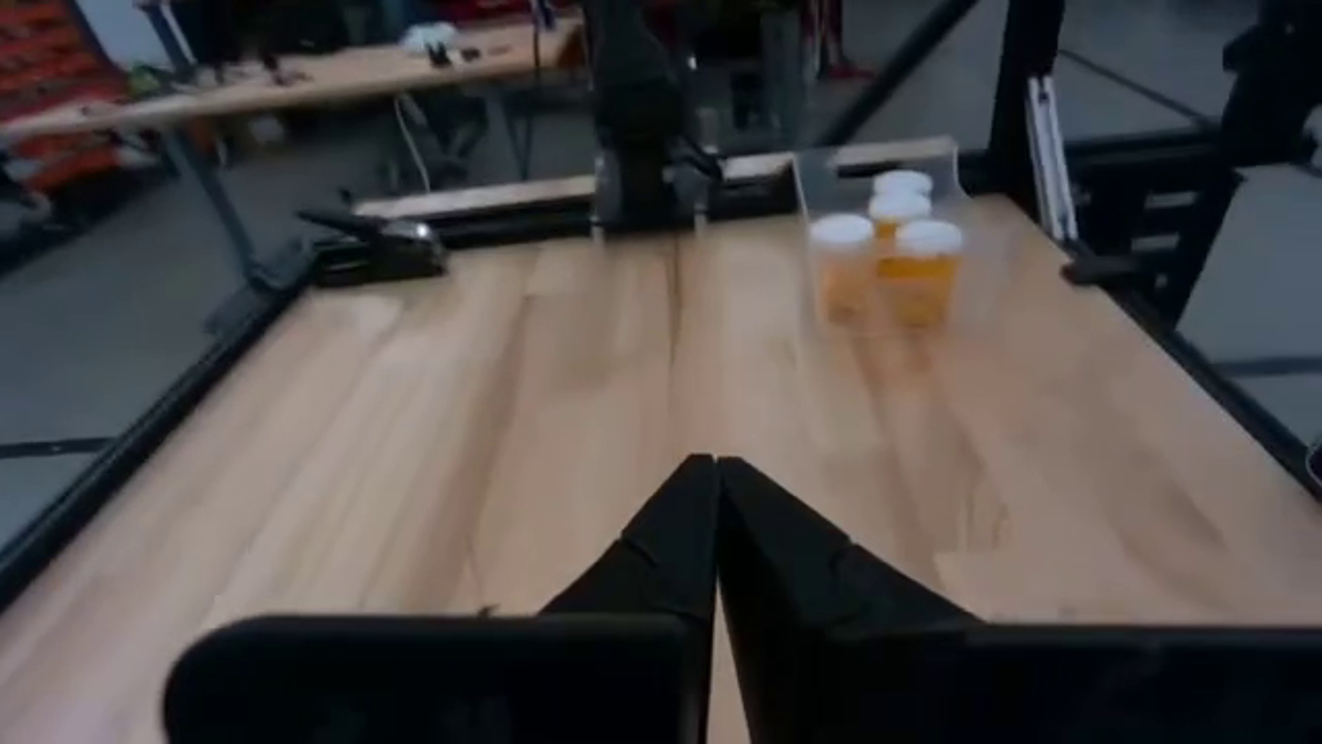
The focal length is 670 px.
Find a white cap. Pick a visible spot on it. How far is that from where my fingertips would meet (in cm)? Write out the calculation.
Where the fingertips would meet: at (727, 495), depth ~ 11.0 cm
White cap: at (930, 238), depth ~ 46.5 cm
Forward = object depth - fingertip depth = 46.5 - 11.0 = 35.5 cm
Right of the fingertips ~ 17.5 cm
Down from the fingertips ~ -11.7 cm
Distance = sqrt(forward**2 + right**2 + down**2) = sqrt(35.5**2 + 17.5**2 + (-11.7)**2) = 41.3 cm
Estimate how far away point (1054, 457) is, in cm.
38.7
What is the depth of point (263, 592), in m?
0.38
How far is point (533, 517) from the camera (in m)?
0.40
